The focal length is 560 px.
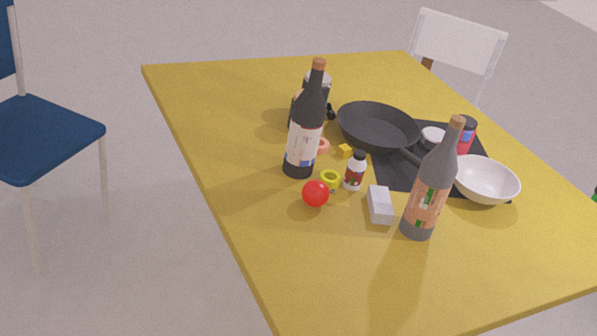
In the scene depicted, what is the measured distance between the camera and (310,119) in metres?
1.249

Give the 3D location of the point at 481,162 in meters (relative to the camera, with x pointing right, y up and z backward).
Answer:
(0.484, 0.015, -1.469)

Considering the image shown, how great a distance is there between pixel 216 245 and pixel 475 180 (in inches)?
48.66

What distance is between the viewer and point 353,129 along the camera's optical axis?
5.151ft

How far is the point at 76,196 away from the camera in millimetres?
2447

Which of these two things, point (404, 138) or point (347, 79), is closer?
point (404, 138)

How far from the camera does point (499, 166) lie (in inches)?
57.24

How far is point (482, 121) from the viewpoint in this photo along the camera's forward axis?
175.0 centimetres

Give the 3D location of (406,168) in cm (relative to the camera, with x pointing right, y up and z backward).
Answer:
(28.4, -0.1, -146.5)

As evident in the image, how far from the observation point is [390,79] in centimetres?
188.3

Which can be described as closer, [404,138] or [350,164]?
[350,164]

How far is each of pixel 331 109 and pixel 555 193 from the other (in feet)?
2.132

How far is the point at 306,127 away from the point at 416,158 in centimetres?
32.2

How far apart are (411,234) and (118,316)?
4.038ft

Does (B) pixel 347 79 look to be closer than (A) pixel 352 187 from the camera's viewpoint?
No

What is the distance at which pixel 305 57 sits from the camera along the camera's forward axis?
191.1 centimetres

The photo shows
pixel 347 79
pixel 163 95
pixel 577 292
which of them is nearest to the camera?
pixel 577 292

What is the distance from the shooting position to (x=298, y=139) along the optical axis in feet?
4.213

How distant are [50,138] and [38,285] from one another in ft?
1.780

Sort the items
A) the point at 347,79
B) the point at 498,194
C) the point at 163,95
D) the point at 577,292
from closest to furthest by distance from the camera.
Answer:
the point at 577,292, the point at 498,194, the point at 163,95, the point at 347,79

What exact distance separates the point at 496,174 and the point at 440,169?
401 mm

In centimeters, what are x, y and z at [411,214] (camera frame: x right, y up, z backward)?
(24.7, -10.1, -121.3)

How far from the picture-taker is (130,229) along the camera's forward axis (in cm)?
233.9
